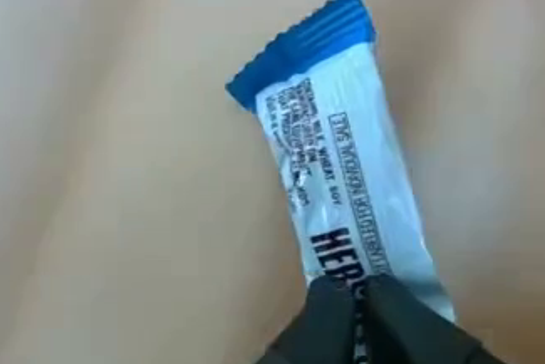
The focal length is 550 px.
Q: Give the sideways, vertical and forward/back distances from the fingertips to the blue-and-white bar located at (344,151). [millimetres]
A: 4 millimeters left, 30 millimeters up, 4 millimeters forward
